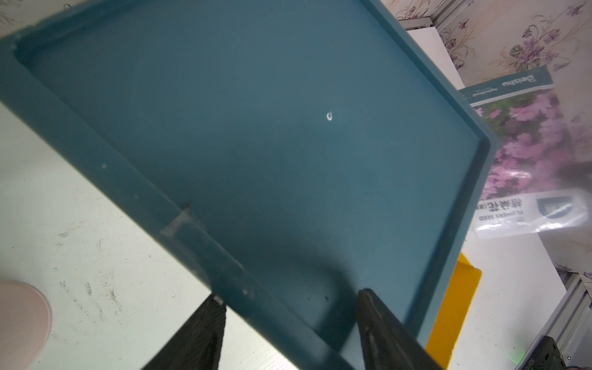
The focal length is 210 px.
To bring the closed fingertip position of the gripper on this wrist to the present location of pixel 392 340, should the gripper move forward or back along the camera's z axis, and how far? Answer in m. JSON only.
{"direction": "back", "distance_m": 0.030}

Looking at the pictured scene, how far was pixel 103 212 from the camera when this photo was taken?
253 mm

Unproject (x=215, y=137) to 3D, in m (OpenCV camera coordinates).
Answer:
(-0.036, -0.020, 0.096)

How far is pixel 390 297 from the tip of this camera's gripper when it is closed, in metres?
0.05

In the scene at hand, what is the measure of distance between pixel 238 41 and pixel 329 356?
0.14 m

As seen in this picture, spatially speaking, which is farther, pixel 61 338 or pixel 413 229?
pixel 61 338

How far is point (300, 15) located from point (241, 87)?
6.3cm

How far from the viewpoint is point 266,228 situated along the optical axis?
9.3cm

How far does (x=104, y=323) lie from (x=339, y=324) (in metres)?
0.29

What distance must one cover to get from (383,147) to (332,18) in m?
0.09

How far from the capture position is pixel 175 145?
0.291ft

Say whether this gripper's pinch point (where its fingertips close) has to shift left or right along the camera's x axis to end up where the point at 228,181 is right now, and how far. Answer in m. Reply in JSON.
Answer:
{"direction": "left", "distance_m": 0.029}

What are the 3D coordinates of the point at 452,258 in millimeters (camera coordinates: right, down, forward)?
(92, 41, 120)

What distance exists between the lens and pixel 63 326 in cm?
22.2

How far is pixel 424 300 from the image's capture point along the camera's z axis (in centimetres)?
10.9

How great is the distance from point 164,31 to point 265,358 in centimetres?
33.7

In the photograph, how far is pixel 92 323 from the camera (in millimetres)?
230

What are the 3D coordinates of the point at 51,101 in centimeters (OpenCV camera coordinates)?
(-8.4, -2.6, 7.2)

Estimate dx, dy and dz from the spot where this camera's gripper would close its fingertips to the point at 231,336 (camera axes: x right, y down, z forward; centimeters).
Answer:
(-8.0, 13.7, 17.3)

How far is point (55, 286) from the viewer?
0.744 ft

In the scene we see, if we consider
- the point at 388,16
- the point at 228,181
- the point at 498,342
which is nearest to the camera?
the point at 228,181

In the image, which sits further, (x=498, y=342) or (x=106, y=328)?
(x=498, y=342)

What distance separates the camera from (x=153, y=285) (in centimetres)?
25.4

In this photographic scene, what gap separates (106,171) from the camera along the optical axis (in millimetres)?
72

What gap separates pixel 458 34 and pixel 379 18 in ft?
2.15

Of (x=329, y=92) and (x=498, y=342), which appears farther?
(x=498, y=342)

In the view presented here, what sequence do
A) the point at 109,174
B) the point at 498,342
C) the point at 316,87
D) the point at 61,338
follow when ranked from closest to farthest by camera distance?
the point at 109,174, the point at 316,87, the point at 61,338, the point at 498,342
